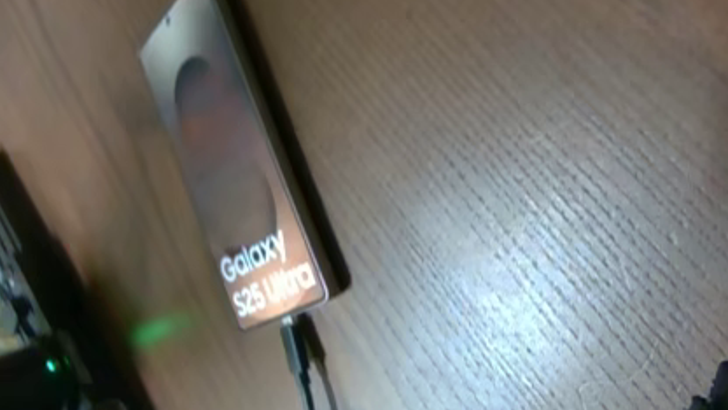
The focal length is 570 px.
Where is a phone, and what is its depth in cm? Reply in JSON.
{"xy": [252, 212], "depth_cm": 26.6}
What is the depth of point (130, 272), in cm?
35.9
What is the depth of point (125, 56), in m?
0.318
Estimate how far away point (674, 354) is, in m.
0.168
